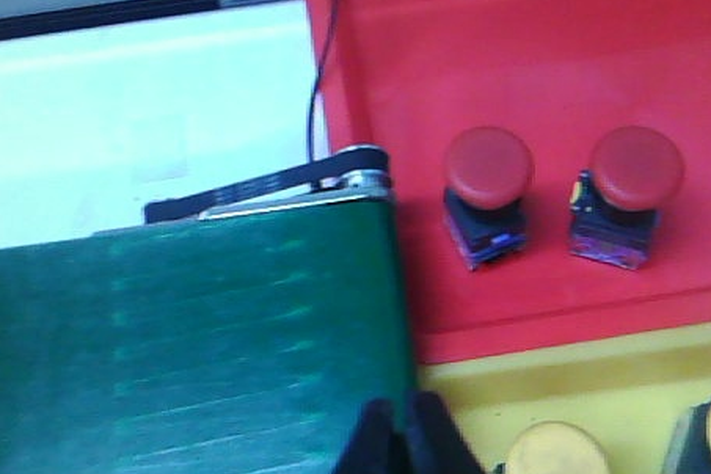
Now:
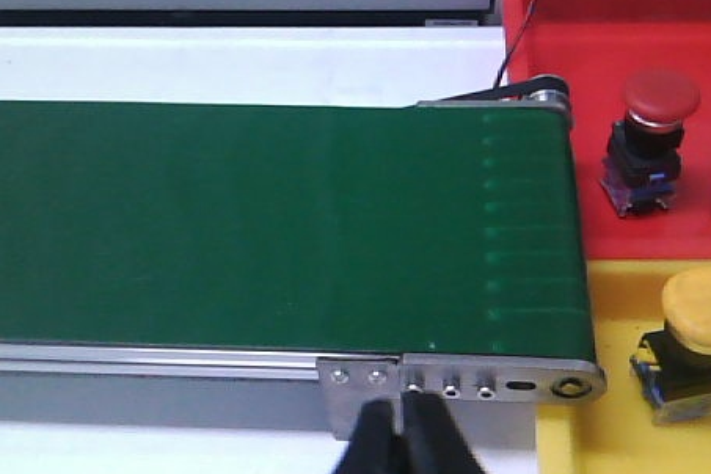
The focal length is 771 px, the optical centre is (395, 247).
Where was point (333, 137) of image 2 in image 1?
[107, 284]
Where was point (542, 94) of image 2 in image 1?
[357, 176]
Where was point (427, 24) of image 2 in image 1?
[223, 5]
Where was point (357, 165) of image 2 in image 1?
[141, 324]
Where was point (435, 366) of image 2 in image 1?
out of view
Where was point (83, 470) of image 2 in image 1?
out of view
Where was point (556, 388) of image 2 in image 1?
out of view
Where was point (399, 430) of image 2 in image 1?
on the gripper
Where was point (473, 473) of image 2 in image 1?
on the gripper
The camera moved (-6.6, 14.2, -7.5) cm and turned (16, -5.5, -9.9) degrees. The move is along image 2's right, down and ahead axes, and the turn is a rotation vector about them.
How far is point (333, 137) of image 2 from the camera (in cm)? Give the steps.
Match in image 1: (107, 284)
Lens distortion: small
Corrected for the turn = (107, 284) rotated by (-16, 5.5, 9.9) degrees = (157, 457)
Shift in y = 457 - 137 = 320 px
Pixels from centre = 457 - 247 = 210 px
Depth = (focal length * move down - pixels from centre * move ahead) / shift = (771 * 14.2 - 210 * (-7.5)) / 320 = (10948.2 - (-1575)) / 320 = 12523.2 / 320 = 39.1 cm
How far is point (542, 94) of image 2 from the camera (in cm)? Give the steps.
Match in image 1: (357, 176)
Lens distortion: small
Corrected for the turn = (357, 176) rotated by (-16, 5.5, 9.9) degrees = (425, 393)
Shift in y = 393 - 94 = 299 px
Pixels from centre = 393 - 247 = 146 px
Depth = (focal length * move down - pixels from centre * move ahead) / shift = (771 * 14.2 - 146 * (-7.5)) / 299 = (10948.2 - (-1095)) / 299 = 12043.2 / 299 = 40.3 cm
